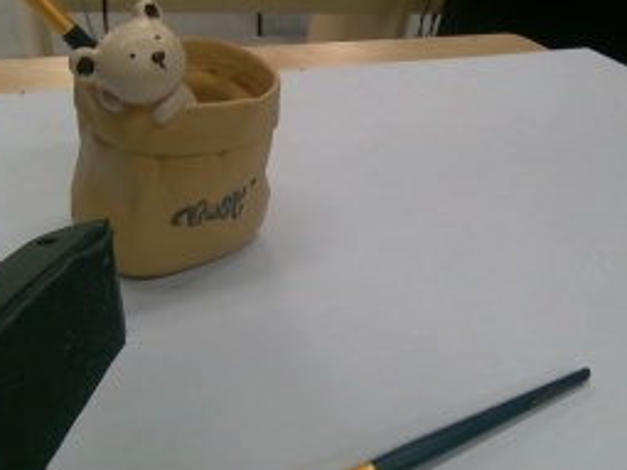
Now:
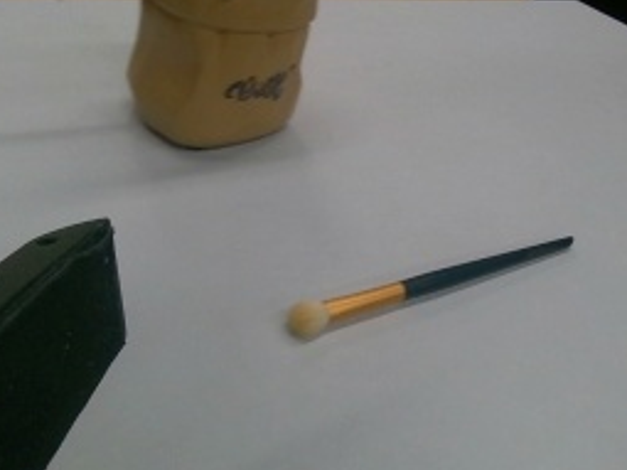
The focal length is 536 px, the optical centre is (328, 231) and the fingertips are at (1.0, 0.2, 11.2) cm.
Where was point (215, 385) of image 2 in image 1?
out of view
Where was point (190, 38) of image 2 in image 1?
[125, 165]
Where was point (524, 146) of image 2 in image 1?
[532, 240]
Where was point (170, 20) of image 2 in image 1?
[102, 146]
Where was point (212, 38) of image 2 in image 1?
[150, 165]
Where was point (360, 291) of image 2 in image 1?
out of view
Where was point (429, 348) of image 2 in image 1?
out of view
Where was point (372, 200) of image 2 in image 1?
[348, 332]
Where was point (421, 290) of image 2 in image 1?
[398, 469]
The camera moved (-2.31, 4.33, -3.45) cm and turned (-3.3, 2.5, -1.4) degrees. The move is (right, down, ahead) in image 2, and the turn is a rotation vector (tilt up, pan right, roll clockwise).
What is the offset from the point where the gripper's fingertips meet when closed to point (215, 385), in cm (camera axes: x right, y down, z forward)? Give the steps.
Same point in image 1: out of view, so can't triangulate
Depth ≈ 16.5 cm
Right of the camera = (x - centre x) * depth / focal length = (215 - 328) * 16.5 / 536 = -3.5 cm
Down from the camera = (y - centre y) * depth / focal length = (385 - 231) * 16.5 / 536 = 4.7 cm
Offset = (right, down, depth) - fingertips = (-3.5, 4.7, 16.5) - (1.0, 0.2, 11.2) = (-4.5, 4.5, 5.3) cm
If I closed now, would that point be between the fingertips? no
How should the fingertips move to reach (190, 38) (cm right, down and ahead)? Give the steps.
Same point in image 1: (125, 165)
Lens distortion: small
Corrected for the turn = (125, 165) rotated by (3.3, -2.5, 1.4) degrees = (98, 127)
Shift in x = 98 - 190 = -92 px
Pixels from centre = 98 - 328 = -230 px
Depth = (focal length * move right - pixels from centre * move ahead) / shift = (536 * (-2.31) - (-230) * (-3.45)) / (-92) = (-1238.16 - 793.5) / (-92) = -2031.66 / (-92) = 22.1 cm
Right of the camera = (x - centre x) * depth / focal length = (190 - 328) * 22.1 / 536 = -5.7 cm
Down from the camera = (y - centre y) * depth / focal length = (38 - 231) * 22.1 / 536 = -8.0 cm
Offset = (right, down, depth) - fingertips = (-5.7, -8.0, 22.1) - (1.0, 0.2, 11.2) = (-6.7, -8.2, 10.9) cm
If I closed now, would that point be between the fingertips? no
